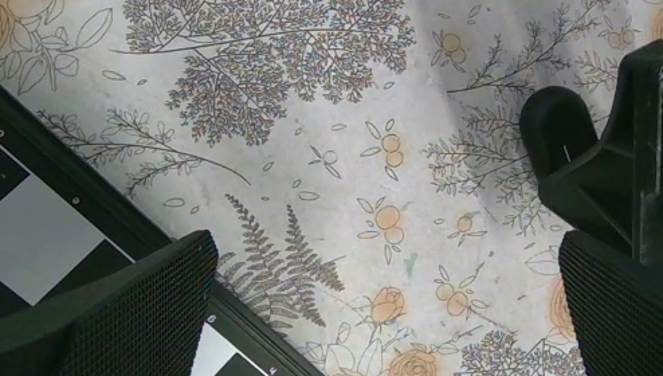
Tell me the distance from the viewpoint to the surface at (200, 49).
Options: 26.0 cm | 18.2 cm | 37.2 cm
26.0 cm

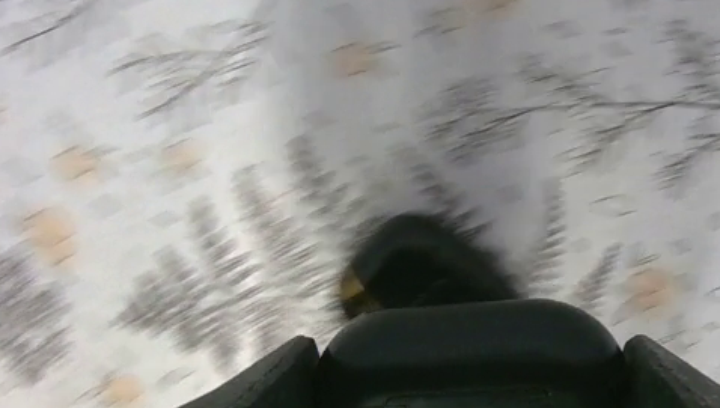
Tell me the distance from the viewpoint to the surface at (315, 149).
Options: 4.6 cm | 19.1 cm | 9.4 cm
19.1 cm

